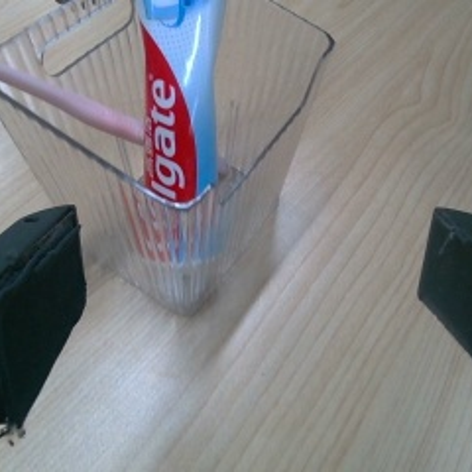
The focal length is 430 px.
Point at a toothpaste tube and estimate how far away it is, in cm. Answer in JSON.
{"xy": [181, 24], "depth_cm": 16.3}
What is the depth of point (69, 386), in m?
0.20
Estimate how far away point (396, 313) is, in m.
0.23
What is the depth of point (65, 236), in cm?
9.1
